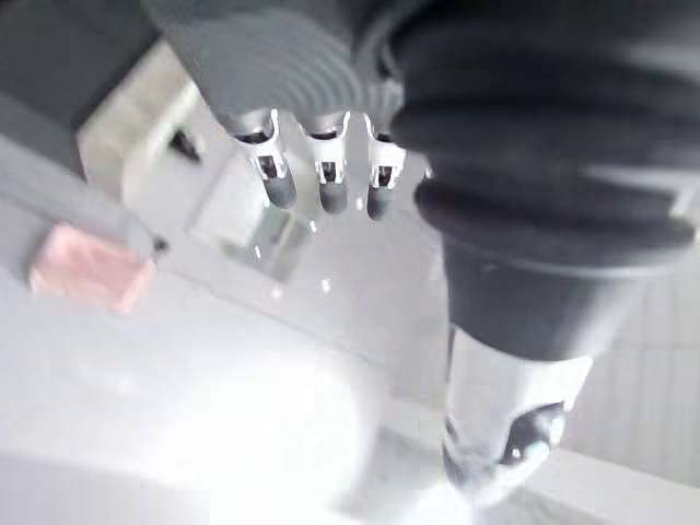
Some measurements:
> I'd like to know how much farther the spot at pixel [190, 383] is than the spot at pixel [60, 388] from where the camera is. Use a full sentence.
Depth-wise, the spot at pixel [190, 383] exceeds the spot at pixel [60, 388] by 27.4 cm.
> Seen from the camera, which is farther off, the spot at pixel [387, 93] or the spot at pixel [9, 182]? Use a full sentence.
Measured from the camera, the farther of the spot at pixel [387, 93] and the spot at pixel [9, 182] is the spot at pixel [9, 182].
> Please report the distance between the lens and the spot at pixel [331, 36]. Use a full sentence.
From the lens, the spot at pixel [331, 36] is about 6.6 cm away.
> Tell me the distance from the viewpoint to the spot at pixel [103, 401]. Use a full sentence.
The estimated depth of the spot at pixel [103, 401] from the camera is 125.2 cm.
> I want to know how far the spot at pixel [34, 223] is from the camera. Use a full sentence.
The range from the camera to the spot at pixel [34, 223] is 114.6 cm.
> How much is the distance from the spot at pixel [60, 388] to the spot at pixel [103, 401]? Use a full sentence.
Measured point to point, the spot at pixel [60, 388] and the spot at pixel [103, 401] are 14.4 cm apart.
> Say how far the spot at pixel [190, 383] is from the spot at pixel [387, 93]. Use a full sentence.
A string stretched from the spot at pixel [190, 383] to the spot at pixel [387, 93] would measure 163.9 cm.
